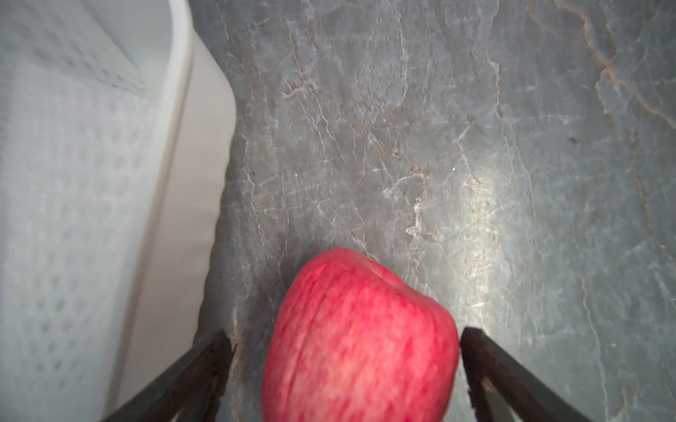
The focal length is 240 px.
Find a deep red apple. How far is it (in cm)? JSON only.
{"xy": [362, 356], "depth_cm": 6.8}
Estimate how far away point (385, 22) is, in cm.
15.4
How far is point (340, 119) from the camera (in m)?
0.150
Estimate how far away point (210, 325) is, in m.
0.142
